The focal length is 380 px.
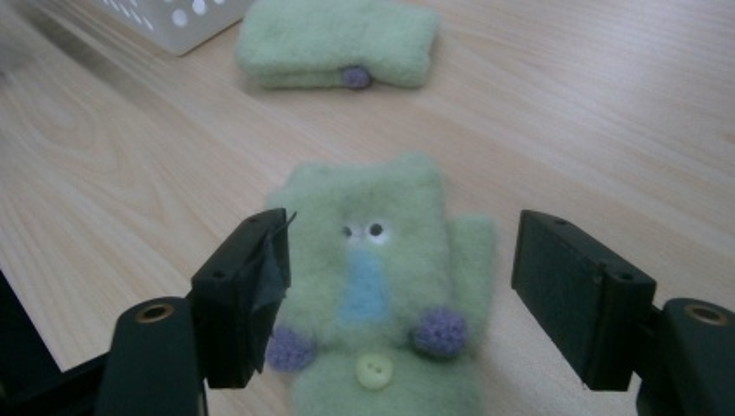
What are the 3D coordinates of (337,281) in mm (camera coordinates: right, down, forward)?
(-10, 26, 131)

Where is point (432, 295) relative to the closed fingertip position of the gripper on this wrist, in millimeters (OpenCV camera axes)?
(13, 22, 11)

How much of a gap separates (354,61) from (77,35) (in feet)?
0.748

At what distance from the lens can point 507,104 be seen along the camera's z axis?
185 millimetres

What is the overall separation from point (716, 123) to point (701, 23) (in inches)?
3.05

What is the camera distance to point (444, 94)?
196mm

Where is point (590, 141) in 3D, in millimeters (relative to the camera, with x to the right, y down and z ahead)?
(99, -29, 166)

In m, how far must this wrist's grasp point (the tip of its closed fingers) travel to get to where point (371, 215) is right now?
0.033

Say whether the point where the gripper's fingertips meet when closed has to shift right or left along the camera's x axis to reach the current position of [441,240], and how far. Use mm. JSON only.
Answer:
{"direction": "right", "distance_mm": 19}

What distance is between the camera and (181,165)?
191mm

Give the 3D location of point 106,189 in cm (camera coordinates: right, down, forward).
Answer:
(-13.1, -0.9, 18.8)

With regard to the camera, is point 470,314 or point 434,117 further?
point 434,117

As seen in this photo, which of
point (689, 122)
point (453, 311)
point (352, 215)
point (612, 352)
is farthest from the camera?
point (689, 122)

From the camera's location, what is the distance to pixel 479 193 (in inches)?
6.24

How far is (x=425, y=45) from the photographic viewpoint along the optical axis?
20.3cm

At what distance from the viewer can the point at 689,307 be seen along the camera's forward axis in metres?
0.062

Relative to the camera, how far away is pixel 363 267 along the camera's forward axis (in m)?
0.133

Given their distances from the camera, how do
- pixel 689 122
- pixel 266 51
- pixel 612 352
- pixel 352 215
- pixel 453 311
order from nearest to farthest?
pixel 612 352, pixel 453 311, pixel 352 215, pixel 689 122, pixel 266 51

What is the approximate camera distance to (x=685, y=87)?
17.6cm

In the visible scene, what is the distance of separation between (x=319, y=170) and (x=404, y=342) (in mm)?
83

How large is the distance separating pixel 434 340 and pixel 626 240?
8.3 cm

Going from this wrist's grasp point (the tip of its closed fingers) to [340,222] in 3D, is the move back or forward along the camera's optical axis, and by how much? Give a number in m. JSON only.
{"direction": "forward", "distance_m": 0.030}

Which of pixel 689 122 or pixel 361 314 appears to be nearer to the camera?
pixel 361 314

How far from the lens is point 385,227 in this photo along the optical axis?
0.142 metres

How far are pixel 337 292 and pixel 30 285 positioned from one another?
14.0 cm

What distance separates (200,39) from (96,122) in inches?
3.25

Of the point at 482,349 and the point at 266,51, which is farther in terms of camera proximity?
the point at 266,51
